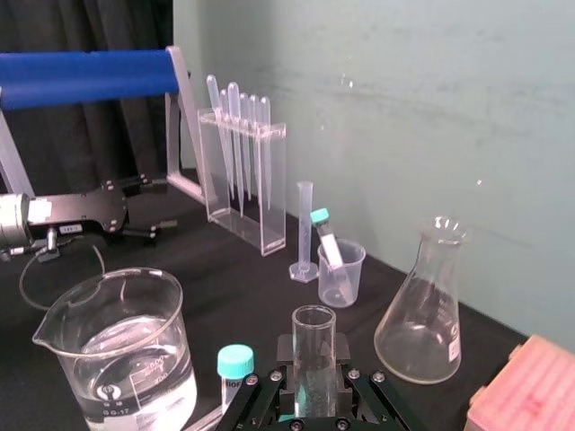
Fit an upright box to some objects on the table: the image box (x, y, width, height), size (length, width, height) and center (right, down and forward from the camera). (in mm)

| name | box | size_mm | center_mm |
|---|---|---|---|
| glass beaker | [374, 216, 93, 168] | [61, 55, 150] | [124, 87, 318] |

